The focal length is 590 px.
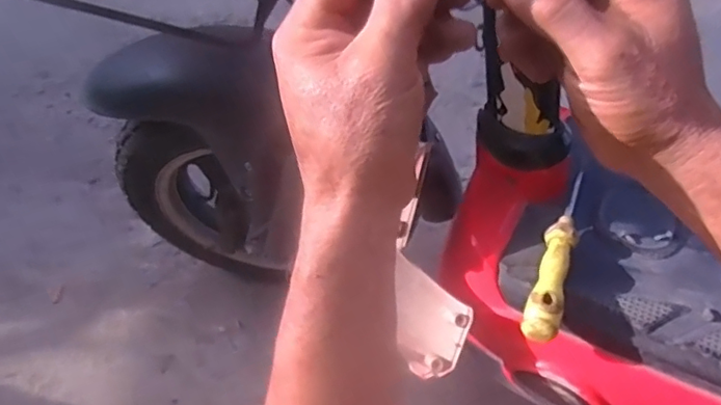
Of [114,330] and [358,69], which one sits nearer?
[358,69]

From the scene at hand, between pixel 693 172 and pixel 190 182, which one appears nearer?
pixel 693 172

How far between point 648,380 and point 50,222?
95.4cm

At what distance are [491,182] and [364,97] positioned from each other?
0.318 meters

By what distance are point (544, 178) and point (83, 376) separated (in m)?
0.677

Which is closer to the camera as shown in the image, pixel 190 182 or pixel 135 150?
pixel 135 150

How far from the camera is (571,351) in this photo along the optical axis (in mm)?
482

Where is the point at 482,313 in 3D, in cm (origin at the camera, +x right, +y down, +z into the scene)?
(11.0, 10.0, 53.4)

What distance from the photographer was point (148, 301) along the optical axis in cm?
92.2

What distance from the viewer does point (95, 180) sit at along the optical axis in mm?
1086

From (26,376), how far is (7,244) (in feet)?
0.925

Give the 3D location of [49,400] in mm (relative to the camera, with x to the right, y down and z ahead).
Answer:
(-420, 267, 799)

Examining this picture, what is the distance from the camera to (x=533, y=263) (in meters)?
0.497

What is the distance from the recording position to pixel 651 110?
26.2cm

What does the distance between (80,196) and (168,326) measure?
33.2 centimetres

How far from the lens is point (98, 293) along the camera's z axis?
0.923 metres

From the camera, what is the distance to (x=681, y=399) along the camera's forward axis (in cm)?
45.3

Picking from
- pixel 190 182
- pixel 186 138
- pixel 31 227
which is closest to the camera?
pixel 186 138

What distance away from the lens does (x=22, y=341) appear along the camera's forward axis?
2.854 ft

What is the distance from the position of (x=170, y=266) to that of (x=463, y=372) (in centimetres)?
49.7

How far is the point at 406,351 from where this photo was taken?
0.504 metres

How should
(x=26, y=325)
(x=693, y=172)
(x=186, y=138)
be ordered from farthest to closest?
(x=26, y=325), (x=186, y=138), (x=693, y=172)

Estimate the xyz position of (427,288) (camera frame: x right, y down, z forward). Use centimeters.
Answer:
(5.8, 7.4, 51.2)
